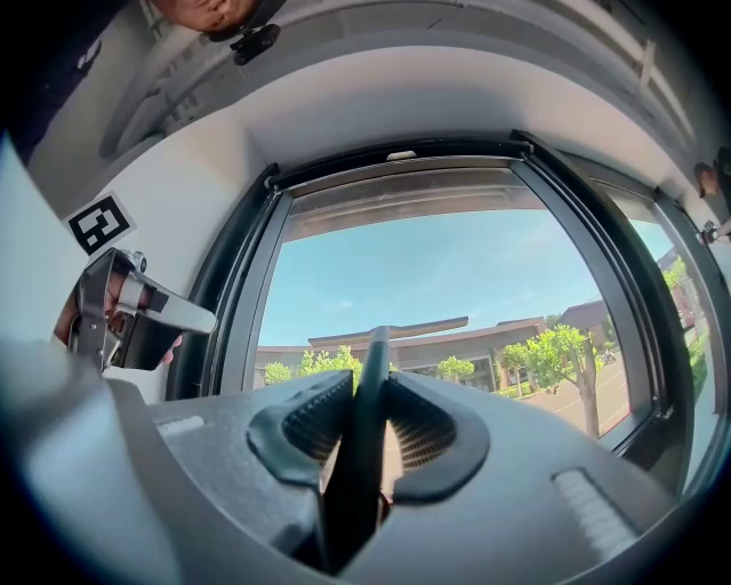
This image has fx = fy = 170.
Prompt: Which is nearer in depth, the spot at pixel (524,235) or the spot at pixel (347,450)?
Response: spot at pixel (347,450)

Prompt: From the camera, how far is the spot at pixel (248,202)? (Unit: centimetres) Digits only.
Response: 37.9

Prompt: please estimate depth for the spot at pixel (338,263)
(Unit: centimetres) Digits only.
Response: 40.6

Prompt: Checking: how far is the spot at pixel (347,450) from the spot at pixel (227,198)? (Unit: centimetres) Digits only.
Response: 55.7

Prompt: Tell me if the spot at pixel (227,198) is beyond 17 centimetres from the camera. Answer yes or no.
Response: Yes.

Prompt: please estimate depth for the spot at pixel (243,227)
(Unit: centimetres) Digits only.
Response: 35.6

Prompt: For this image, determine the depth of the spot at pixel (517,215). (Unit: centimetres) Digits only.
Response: 35.1

